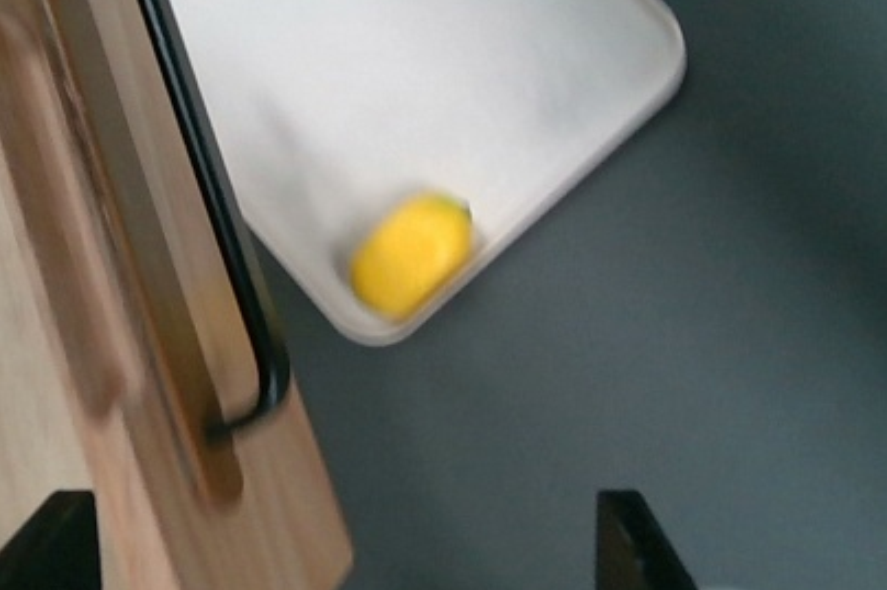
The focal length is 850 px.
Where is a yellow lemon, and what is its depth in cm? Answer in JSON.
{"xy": [413, 253], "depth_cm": 47.4}
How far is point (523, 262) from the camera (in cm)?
50.7
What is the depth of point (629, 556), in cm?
11.5
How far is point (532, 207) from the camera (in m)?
0.503
